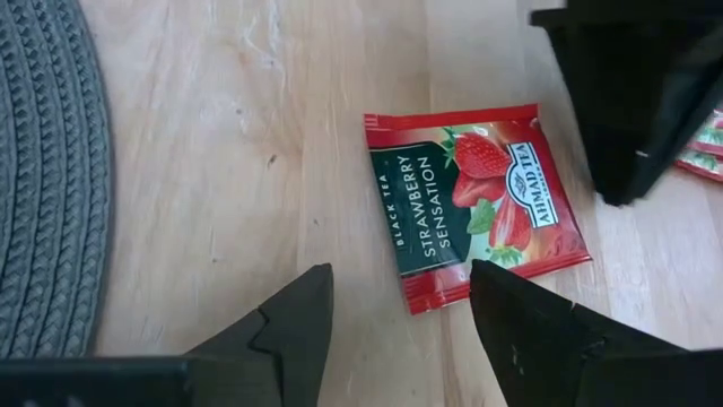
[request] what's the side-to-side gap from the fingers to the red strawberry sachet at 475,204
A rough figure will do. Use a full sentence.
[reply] For the fingers to line up with the red strawberry sachet at 475,204, the hand should shift 3 cm to the right.
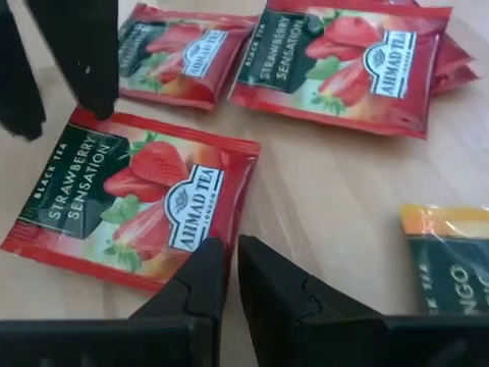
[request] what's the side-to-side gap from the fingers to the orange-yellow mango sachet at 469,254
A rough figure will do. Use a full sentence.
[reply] For the fingers to line up with the orange-yellow mango sachet at 469,254, the hand should shift 7 cm to the right.
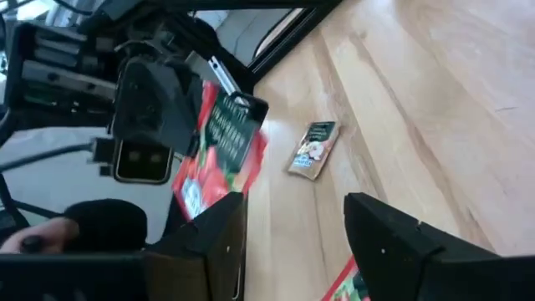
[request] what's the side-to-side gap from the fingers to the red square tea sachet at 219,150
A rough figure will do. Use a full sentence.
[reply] For the fingers to line up with the red square tea sachet at 219,150, the hand should shift 4 cm to the left.
